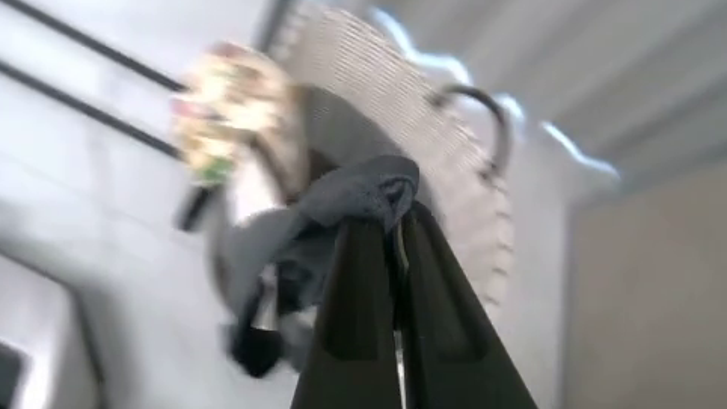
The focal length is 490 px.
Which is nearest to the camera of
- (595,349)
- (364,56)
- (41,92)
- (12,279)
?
(12,279)

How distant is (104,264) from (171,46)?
1.685 feet

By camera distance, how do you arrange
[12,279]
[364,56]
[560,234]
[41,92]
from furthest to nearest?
[560,234] → [41,92] → [364,56] → [12,279]

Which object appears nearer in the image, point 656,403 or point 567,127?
point 656,403

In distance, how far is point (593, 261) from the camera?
4.192 ft

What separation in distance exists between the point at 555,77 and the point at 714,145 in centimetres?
46.8

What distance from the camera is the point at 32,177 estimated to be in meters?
0.842

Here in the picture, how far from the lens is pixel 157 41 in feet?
3.466

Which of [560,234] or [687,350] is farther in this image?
[560,234]

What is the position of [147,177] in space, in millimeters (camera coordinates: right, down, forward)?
(-426, -54, 929)

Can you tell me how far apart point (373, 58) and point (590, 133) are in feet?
3.211

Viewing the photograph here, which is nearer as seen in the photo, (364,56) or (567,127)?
(364,56)

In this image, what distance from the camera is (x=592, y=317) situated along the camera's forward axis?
1202 mm

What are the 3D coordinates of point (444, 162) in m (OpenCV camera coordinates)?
(0.120, -0.065, 0.754)

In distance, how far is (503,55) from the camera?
1312 millimetres

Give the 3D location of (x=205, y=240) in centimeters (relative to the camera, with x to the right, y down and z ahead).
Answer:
(-31.1, 7.0, 93.4)

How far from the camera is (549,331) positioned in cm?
123.8

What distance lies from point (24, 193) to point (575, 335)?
4.060 feet

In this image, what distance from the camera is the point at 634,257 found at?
119.0 centimetres

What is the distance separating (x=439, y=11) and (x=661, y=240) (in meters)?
0.770

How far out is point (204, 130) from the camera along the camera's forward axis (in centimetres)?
55.3

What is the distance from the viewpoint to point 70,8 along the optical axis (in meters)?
0.994

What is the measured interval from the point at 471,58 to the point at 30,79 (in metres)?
1.059
